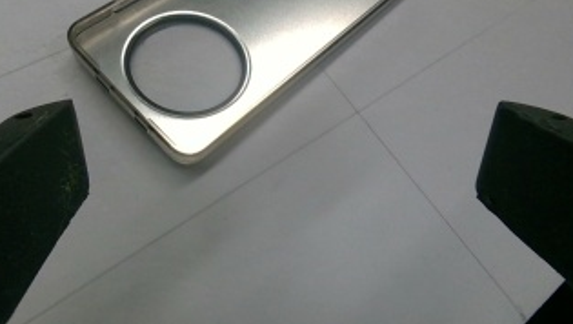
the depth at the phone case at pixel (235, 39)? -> It's 18.4 centimeters away.
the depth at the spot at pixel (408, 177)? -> Somewhere near 17.8 centimeters.
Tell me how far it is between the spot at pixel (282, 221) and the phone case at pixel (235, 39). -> Approximately 8.8 centimeters.
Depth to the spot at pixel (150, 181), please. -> It's 15.2 centimeters away.
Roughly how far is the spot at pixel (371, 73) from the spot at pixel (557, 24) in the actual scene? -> About 12.3 centimeters, straight-line.
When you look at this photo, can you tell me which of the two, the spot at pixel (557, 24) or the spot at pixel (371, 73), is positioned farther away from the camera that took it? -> The spot at pixel (557, 24) is the more distant one.
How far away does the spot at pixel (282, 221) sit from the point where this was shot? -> Close to 15.9 centimeters.
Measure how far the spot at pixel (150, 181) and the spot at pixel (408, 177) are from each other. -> About 11.0 centimeters, straight-line.
